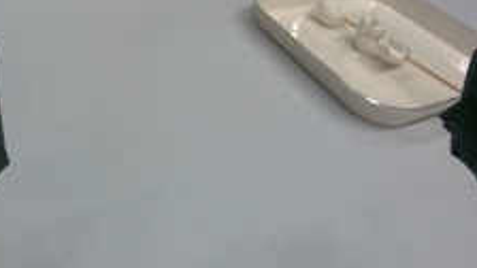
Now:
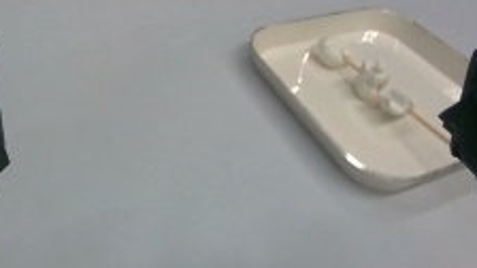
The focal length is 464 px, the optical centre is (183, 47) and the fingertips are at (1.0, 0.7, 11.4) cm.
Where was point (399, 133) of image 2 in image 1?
[397, 79]
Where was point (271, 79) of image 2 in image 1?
[277, 34]
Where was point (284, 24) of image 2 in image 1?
out of view
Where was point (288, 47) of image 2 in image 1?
[289, 10]
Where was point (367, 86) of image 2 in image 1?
[366, 38]
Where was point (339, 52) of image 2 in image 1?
[338, 11]
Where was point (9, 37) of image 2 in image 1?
[13, 1]
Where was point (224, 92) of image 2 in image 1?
[232, 46]
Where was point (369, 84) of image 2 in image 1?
[368, 36]
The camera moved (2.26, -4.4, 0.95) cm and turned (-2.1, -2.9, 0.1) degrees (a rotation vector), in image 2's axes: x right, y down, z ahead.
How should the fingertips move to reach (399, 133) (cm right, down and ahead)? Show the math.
In image 1: (397, 79)
Lens distortion: small
Corrected for the turn = (397, 79) rotated by (2.1, 2.9, -0.1) degrees = (426, 62)
Parallax in y = 62 − 133 = -71 px
Pixels from centre = 62 − 47 = 15 px
Depth = (focal length × move down − pixels from centre × move ahead) ÷ parallax = (464 × (-4.4) − 15 × 0.95) ÷ (-71) = (-2041.6 − 14.25) ÷ (-71) = -2055.85 ÷ (-71) = 29.0 cm
Right of the camera = (x − centre x) × depth ÷ focal length = (399 − 183) × 29.0 ÷ 464 = 13.5 cm
Down from the camera = (y − centre y) × depth ÷ focal length = (133 − 47) × 29.0 ÷ 464 = 5.4 cm
Offset = (right, down, depth) − fingertips = (13.5, 5.4, 29.0) − (1.0, 0.7, 11.4) = (12.5, 4.7, 17.6) cm
Would the fingertips close on that exact spot? no
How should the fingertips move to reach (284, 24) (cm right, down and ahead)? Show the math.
In image 1: out of view, so can't triangulate
Depth by eye ≈ 35.2 cm
Right of the camera = (x − centre x) × depth ÷ focal length = (284 − 183) × 35.2 ÷ 464 = 7.7 cm
Down from the camera = (y − centre y) × depth ÷ focal length = (24 − 47) × 35.2 ÷ 464 = -1.7 cm
Offset = (right, down, depth) − fingertips = (7.7, -1.7, 35.2) − (1.0, 0.7, 11.4) = (6.7, -2.4, 23.8) cm
Would the fingertips close on that exact spot? no
